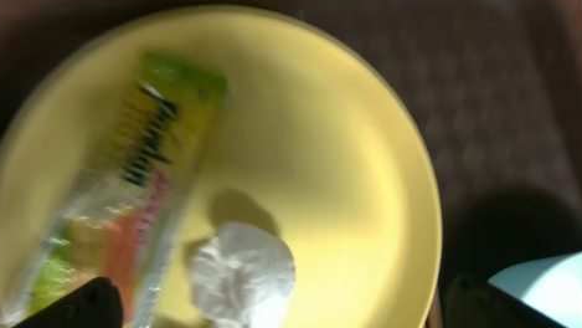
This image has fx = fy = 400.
In this photo, of point (561, 219) and point (293, 46), the more distant one is point (561, 219).
Measured from the camera, the farther of point (40, 239) and point (93, 290) is point (40, 239).
Straight-line distance, point (17, 318) to point (93, 290): 4 inches.
Measured from the camera, point (17, 318) is 6 inches away.
Measured in 3D, the distance from point (293, 46) to point (155, 291) is 5 inches.
Of point (479, 109) and point (155, 291), the one sitting further away is point (479, 109).
